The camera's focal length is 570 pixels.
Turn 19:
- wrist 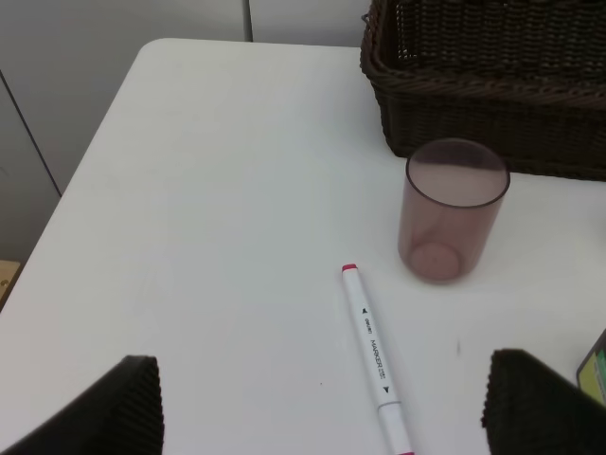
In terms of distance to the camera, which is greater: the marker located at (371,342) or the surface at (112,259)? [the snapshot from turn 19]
surface at (112,259)
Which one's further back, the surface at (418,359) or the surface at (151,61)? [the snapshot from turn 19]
surface at (151,61)
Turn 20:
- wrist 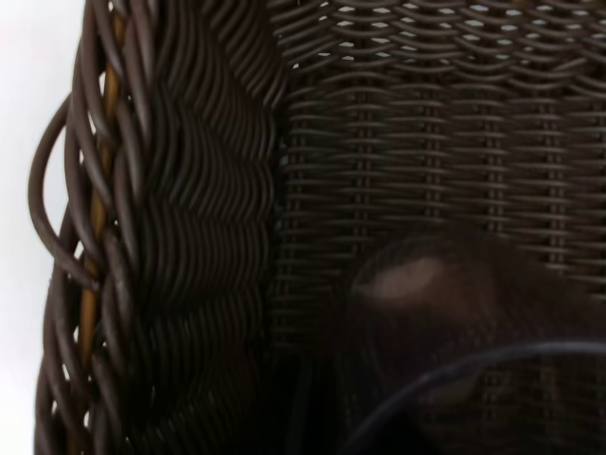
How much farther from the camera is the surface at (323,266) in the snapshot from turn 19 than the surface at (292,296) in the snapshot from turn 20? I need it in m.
0.225
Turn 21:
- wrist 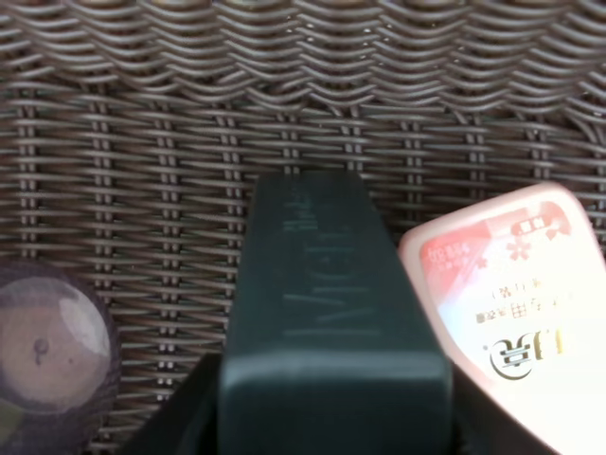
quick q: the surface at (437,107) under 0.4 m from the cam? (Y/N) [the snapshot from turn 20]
Y.
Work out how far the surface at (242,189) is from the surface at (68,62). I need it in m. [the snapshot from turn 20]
0.085
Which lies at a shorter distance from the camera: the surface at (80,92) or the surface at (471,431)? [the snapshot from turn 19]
surface at (471,431)
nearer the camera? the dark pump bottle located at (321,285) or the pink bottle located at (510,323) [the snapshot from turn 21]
dark pump bottle
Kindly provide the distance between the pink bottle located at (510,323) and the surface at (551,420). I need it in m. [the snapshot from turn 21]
0.029
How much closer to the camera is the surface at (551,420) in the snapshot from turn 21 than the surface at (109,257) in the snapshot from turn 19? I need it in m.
0.271
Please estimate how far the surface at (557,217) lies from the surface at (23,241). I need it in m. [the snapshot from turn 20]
0.183
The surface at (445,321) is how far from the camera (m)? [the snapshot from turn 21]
0.157
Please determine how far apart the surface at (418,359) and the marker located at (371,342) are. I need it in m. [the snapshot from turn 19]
0.033
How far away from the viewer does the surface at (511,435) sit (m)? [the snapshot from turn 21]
0.075
